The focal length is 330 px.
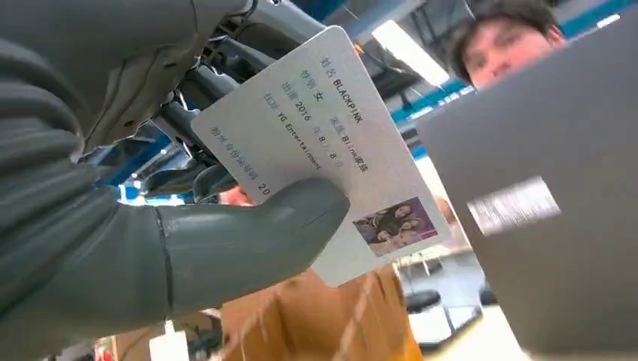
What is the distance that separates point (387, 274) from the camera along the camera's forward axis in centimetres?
21.3

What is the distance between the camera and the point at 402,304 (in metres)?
0.216

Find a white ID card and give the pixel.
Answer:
(332, 135)
